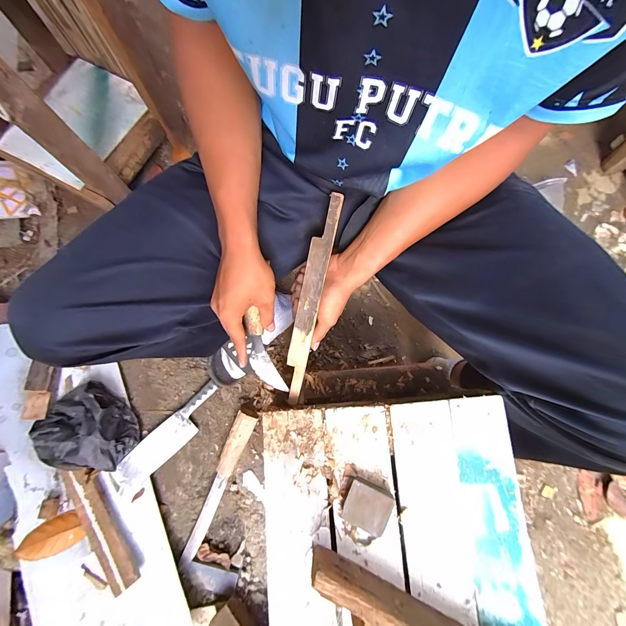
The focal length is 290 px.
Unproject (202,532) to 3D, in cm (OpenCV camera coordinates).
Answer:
(-26.2, 52.0, 69.0)

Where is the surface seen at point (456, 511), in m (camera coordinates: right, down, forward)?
(0.190, 0.263, 0.386)

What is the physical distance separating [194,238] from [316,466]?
33.9cm

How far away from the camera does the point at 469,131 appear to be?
252mm

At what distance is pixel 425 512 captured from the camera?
0.38m

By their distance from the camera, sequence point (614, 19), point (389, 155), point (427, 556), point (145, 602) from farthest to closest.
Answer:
point (145, 602), point (427, 556), point (389, 155), point (614, 19)

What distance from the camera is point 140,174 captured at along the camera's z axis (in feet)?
2.87

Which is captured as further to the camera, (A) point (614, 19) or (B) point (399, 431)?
(B) point (399, 431)

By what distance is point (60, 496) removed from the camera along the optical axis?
676 mm

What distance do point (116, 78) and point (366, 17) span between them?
106.2cm

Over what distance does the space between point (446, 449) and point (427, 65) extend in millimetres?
427

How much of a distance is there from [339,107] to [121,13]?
2.295ft

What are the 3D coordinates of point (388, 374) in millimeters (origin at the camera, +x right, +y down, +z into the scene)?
(128, 104, 492)

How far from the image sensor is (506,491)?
0.39 m

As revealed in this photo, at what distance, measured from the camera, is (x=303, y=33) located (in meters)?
0.22

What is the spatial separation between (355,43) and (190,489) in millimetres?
857

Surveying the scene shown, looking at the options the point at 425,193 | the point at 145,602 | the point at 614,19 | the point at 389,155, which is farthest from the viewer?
the point at 145,602

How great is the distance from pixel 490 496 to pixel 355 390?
22.5 centimetres

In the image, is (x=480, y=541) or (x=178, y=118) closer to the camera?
(x=480, y=541)

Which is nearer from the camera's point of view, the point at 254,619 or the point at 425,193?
the point at 425,193

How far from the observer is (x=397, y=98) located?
25.9 cm

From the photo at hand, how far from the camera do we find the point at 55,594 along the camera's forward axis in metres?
0.62

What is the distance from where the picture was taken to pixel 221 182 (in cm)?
32.9
